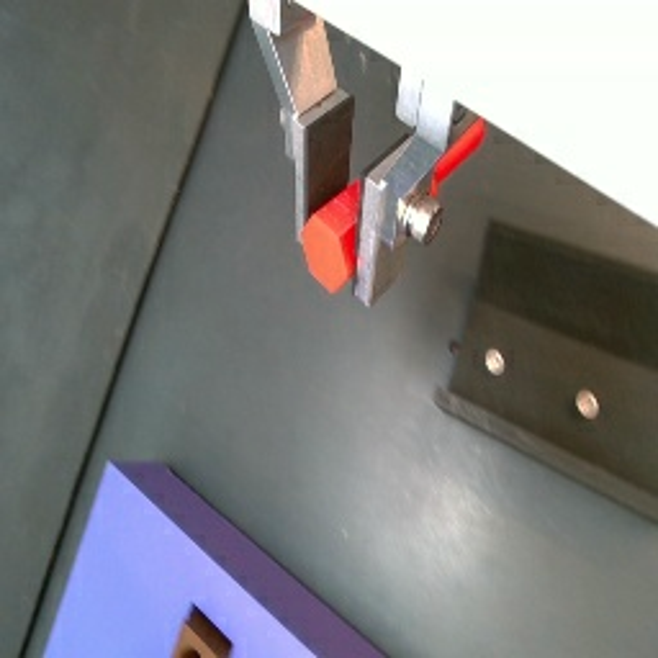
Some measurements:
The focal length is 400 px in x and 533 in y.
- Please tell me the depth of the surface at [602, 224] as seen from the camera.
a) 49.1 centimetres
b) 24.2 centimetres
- b)
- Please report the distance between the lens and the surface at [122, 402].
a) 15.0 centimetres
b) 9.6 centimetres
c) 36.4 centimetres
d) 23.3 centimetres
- c)
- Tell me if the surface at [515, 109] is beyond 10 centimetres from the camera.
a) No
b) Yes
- a)
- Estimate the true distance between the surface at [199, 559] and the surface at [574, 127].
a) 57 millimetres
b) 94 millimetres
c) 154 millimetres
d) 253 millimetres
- d)
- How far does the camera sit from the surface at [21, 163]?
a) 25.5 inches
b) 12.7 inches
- b)
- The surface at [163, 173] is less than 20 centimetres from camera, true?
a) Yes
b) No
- b)
